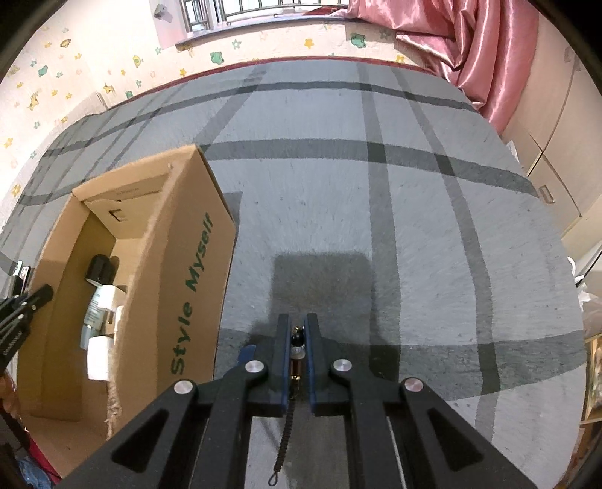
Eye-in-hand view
1. I'm trying to figure out if pixel (171,302) or pixel (189,150) is closer to the camera. Which?
A. pixel (189,150)
B. pixel (171,302)
B. pixel (171,302)
2. Please tell me the depth of pixel (425,213) as seen from the camera.
A. 65 mm
B. 246 mm
C. 126 mm
B. 246 mm
3. Which lies at the greater depth: pixel (289,146) or pixel (263,328)?
A. pixel (263,328)
B. pixel (289,146)
B. pixel (289,146)
4. Can you tell how far pixel (410,381) is from the camera?
A. 218 mm
B. 115 mm
C. 415 mm
D. 60 mm
D. 60 mm
5. Estimate the camera's range to pixel (293,280).
A. 350 mm
B. 221 mm
B. 221 mm
